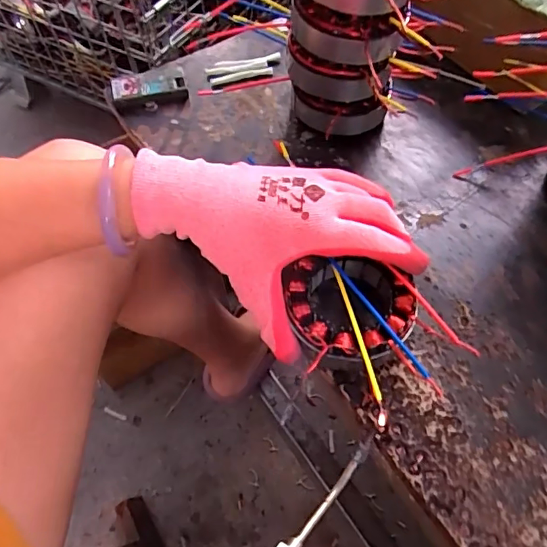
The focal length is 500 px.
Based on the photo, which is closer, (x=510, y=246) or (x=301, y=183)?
(x=301, y=183)

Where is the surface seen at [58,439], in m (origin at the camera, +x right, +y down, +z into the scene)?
(-0.163, 0.126, 0.394)

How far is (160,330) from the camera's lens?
1.735 ft

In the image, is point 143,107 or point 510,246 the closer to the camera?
point 510,246

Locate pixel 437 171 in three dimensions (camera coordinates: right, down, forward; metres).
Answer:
(0.141, -0.087, 0.414)

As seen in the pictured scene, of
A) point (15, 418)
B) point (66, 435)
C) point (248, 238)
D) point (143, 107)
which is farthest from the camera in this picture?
point (143, 107)

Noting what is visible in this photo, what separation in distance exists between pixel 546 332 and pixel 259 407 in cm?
60.4

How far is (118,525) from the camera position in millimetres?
788

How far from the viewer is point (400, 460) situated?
0.983ft

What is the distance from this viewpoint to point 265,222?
0.948ft

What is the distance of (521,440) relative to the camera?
0.30 meters

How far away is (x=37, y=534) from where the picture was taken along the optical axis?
1.258 ft

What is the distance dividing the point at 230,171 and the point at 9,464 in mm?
260

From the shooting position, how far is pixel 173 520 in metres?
0.81

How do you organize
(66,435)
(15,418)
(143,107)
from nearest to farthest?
(15,418) → (66,435) → (143,107)

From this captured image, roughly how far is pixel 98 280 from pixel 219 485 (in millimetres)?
574

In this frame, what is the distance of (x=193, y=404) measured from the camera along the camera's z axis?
0.88 m

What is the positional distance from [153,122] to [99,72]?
0.76 meters

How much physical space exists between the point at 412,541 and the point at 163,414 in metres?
0.45

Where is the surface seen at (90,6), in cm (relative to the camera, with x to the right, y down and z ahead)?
(-36.0, -53.0, 99.9)

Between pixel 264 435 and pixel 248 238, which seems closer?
pixel 248 238

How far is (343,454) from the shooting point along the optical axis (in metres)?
0.84

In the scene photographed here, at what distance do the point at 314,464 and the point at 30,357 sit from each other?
17.42 inches
